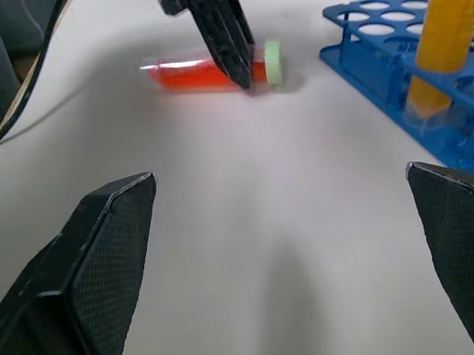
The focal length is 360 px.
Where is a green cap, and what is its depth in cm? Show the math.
Position in the image: (272, 56)
Edge pixels: (271, 41), (275, 85)
Size in pixels = √((275 − 271)² + (85 − 41)²) = 44 px
True size ≈ 3.6 cm
Distance from the camera = focal length × true size ÷ size in pixels = 360 × 3.6 ÷ 44 = 29.5 cm
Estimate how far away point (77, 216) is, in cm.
6.9
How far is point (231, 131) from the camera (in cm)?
25.4
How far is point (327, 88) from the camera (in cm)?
29.4
